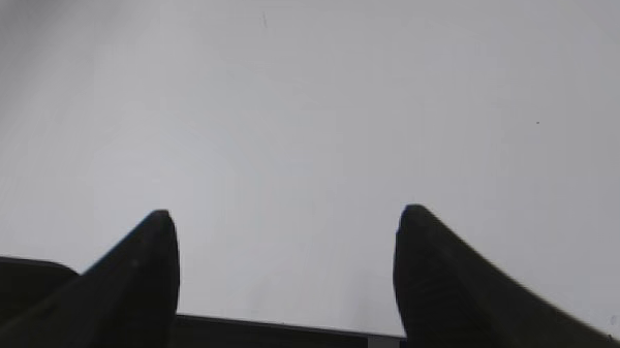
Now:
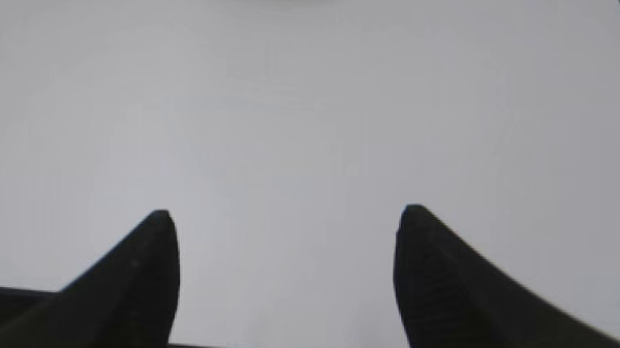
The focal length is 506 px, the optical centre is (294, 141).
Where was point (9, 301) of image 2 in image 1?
[7, 269]
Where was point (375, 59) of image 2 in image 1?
[378, 22]
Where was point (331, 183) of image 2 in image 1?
[330, 152]
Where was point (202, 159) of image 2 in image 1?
[198, 127]
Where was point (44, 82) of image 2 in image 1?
[35, 44]
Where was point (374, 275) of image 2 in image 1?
[372, 245]
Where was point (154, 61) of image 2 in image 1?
[148, 23]
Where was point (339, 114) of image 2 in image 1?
[339, 80]
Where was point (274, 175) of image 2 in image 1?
[272, 143]
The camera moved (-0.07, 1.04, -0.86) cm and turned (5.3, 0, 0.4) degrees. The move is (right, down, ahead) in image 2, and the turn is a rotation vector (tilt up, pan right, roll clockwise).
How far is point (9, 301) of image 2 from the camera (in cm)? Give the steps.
Same point in image 1: (7, 269)
Lens distortion: small
Corrected for the turn = (7, 269) rotated by (-5.3, 0, -0.4) degrees = (0, 322)
Parallax in y = 322 − 301 = 21 px
Pixels from centre = 322 − 141 = 181 px
Depth = (focal length × move down − pixels from centre × move ahead) / parallax = (506 × 1.04 − 181 × (-0.86)) / 21 = (526.24 − (-155.66)) / 21 = 681.9 / 21 = 32.5 cm
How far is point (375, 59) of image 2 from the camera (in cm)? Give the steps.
Same point in image 1: (378, 22)
Lens distortion: small
Corrected for the turn = (378, 22) rotated by (-5.3, 0, -0.4) degrees = (376, 70)
Parallax in y = 70 − 59 = 11 px
Pixels from centre = 70 − 141 = -71 px
Depth = (focal length × move down − pixels from centre × move ahead) / parallax = (506 × 1.04 − (-71) × (-0.86)) / 11 = (526.24 − 61.06) / 11 = 465.18 / 11 = 42.3 cm
